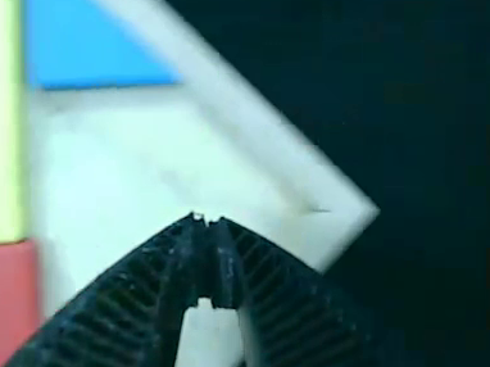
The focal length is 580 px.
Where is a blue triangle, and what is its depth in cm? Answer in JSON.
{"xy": [75, 31], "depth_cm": 14.5}
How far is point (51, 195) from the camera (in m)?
0.148
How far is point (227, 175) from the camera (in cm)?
15.3
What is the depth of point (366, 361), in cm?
8.9
